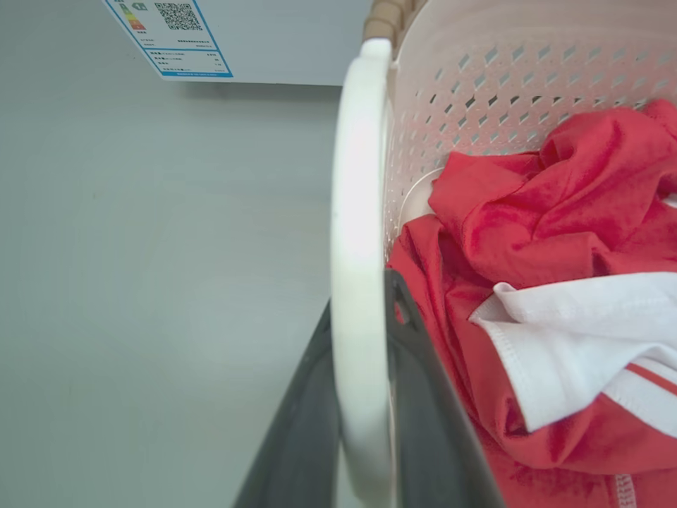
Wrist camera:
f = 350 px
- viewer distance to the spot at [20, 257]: 33 cm
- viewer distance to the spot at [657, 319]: 12 cm
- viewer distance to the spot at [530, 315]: 14 cm
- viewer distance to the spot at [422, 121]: 17 cm
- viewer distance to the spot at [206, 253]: 32 cm
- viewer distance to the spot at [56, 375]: 30 cm
